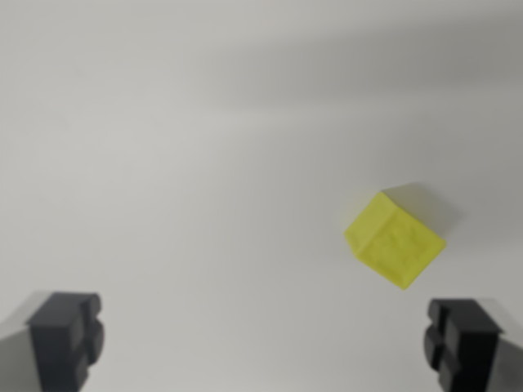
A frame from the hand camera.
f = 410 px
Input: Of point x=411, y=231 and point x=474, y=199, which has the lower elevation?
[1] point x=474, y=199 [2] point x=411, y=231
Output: [1] point x=474, y=199
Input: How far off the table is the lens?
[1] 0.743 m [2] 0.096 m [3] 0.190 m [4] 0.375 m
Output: [4] 0.375 m
